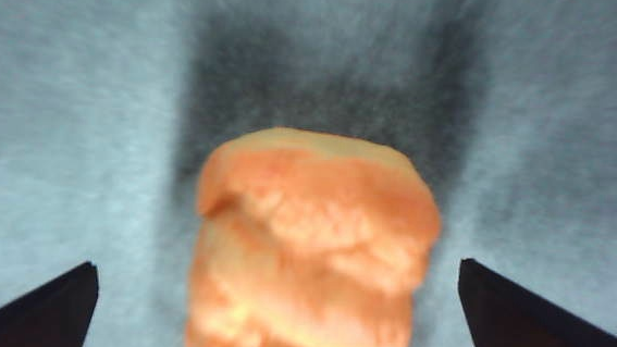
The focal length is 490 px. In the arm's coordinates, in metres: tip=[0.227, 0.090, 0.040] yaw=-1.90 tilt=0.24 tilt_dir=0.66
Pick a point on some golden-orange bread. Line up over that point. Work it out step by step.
Golden-orange bread: pixel (312, 280)
Spot straight below the gripper: (281, 276)
Error right in the picture: about 0.010 m
Error up in the picture: about 0.008 m
Picture right, in the arm's axes = (cos(yaw), sin(yaw)) = (cos(-1.90), sin(-1.90)) = (-0.323, -0.946)
Picture up, in the arm's axes = (-sin(yaw), cos(yaw)) = (0.946, -0.323)
Move = error right * picture right + error up * picture up = 0.010 * (-0.323, -0.946) + 0.008 * (0.946, -0.323) = (0.004, -0.012) m
New position = tip + move = (0.227, 0.090) + (0.004, -0.012) = (0.231, 0.078) m
Distance to move = sqrt(0.004^2 + (-0.012)^2) = 0.013 m
Lined up to begin with (within 0.02 m)? 0.013 < 0.02, so yes
